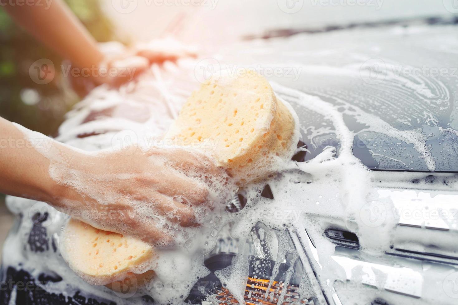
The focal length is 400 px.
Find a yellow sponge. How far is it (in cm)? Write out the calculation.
Pixel: (197, 122)
Edge pixels: (74, 270), (272, 91)
Apparent size = sqrt((272 - 74)**2 + (270 - 91)**2) = 267 px
True size ~ 20.0 cm
Distance from the camera = focal length * true size / apparent size = 400 * 20.0 / 267 = 30.0 cm
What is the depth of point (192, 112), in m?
0.33
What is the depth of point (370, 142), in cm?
29.8
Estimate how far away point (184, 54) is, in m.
0.48
